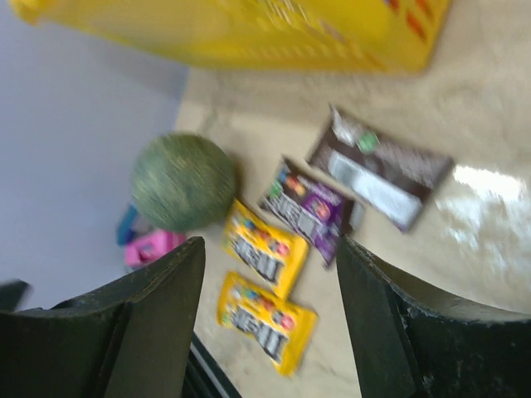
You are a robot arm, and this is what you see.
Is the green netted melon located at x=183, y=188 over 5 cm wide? Yes.
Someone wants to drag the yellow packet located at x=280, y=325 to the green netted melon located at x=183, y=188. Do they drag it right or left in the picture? Left.
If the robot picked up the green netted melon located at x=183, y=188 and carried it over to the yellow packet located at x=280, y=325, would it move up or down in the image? Down.
